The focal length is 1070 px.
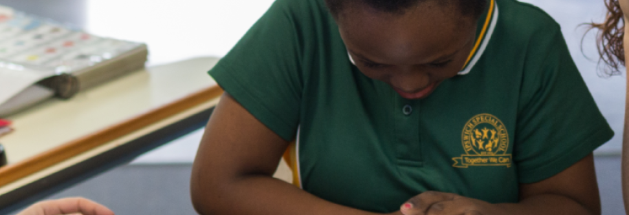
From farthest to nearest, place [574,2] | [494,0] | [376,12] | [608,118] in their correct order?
[574,2]
[608,118]
[494,0]
[376,12]

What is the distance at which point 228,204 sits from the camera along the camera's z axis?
142cm

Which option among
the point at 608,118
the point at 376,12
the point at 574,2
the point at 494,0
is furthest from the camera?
the point at 574,2

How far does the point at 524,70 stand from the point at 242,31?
371cm

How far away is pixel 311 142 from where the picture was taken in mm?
1464

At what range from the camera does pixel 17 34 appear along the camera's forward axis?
2.40 metres

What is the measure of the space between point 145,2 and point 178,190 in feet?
6.77

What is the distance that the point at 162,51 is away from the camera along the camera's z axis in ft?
15.3

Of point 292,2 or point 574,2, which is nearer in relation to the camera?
point 292,2

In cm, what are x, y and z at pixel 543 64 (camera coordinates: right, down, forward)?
(30, -6, 143)

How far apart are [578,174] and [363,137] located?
11.3 inches

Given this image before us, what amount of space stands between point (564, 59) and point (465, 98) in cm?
14

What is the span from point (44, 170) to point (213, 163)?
463 mm

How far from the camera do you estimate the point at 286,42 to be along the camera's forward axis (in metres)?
1.43

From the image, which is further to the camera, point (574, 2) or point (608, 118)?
point (574, 2)

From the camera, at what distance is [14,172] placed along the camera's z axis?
1706 mm

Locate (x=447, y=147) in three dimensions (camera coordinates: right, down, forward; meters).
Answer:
(0.18, 0.05, 1.44)

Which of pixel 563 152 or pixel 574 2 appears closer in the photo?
pixel 563 152

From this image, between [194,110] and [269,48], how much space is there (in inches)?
29.2

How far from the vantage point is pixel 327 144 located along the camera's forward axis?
4.77 ft

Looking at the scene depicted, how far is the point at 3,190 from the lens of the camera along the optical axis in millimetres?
1667

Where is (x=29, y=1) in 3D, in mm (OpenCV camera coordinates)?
(-1417, -528, 5261)

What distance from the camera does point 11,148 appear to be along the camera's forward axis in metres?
1.87
